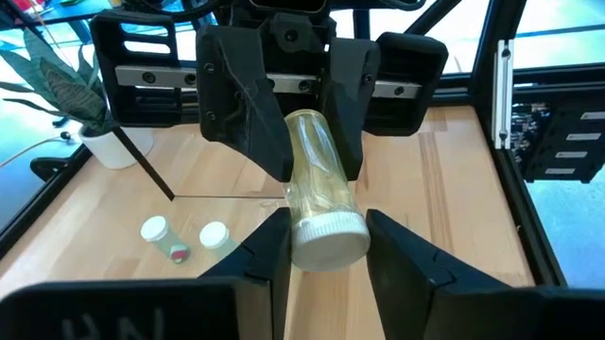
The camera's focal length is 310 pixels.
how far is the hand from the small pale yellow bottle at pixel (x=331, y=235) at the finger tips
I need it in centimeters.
2.1
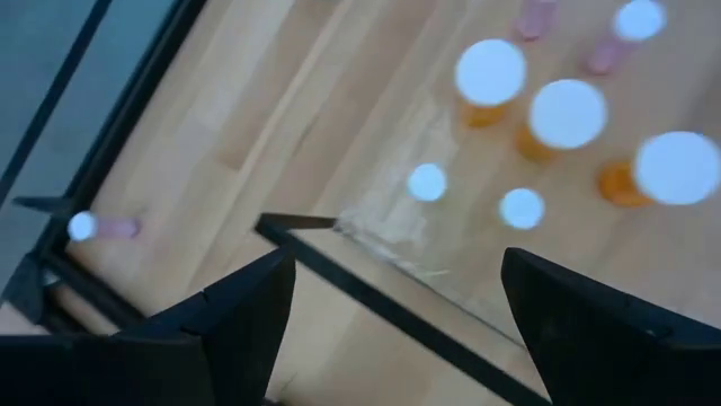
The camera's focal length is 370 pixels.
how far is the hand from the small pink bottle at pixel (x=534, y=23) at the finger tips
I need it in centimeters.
27.6
